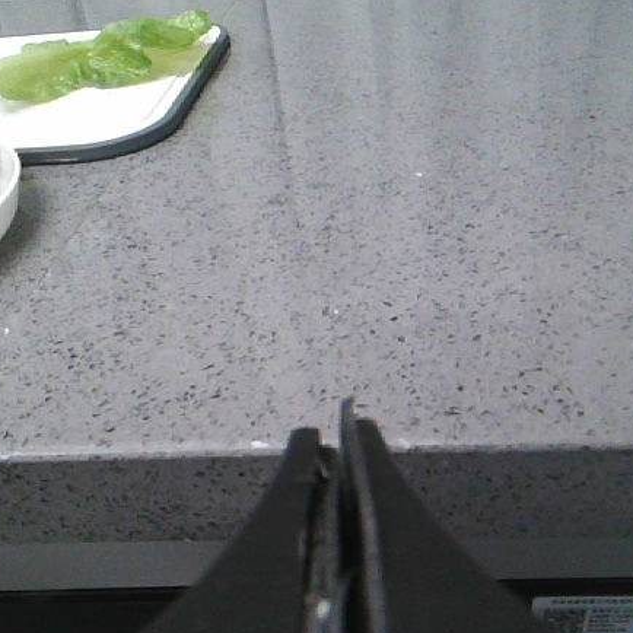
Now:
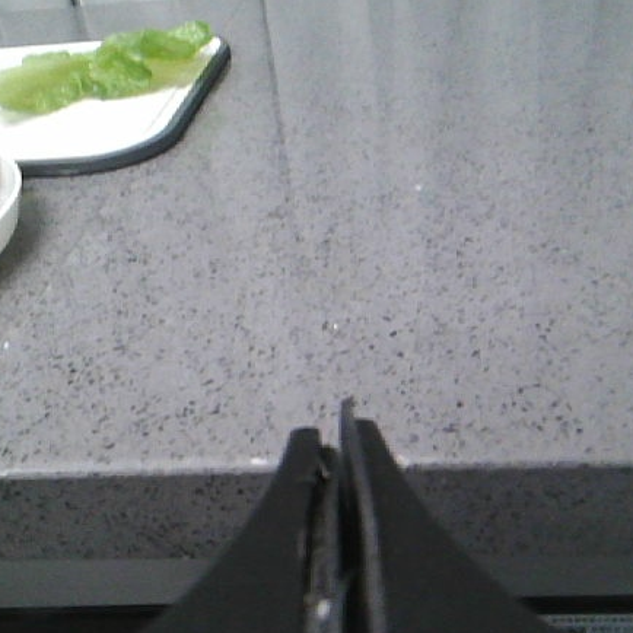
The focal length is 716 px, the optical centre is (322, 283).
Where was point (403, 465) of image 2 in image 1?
[404, 449]
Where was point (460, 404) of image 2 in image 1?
[461, 388]
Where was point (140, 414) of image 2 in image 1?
[141, 398]
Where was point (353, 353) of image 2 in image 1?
[354, 338]
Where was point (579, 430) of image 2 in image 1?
[580, 413]
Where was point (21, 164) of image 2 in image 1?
[20, 151]
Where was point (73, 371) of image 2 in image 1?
[74, 356]
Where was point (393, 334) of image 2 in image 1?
[394, 319]
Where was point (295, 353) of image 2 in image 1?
[296, 338]
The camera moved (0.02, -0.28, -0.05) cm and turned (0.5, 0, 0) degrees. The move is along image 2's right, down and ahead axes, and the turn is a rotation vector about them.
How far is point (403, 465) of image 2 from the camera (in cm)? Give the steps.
Match in image 1: (404, 449)
Lens distortion: small
Without the rotation = (404, 449) rotated by (-0.5, 0, 0) degrees = (404, 456)
Parallax in y = 456 - 465 = -9 px, too small to triangulate
Depth ≈ 19.0 cm
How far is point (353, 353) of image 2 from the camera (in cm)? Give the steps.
Match in image 1: (354, 338)
Lens distortion: small
Without the rotation = (354, 338) rotated by (-0.5, 0, 0) degrees = (354, 344)
Parallax in y = 344 - 353 = -9 px, too small to triangulate
Depth ≈ 23.0 cm
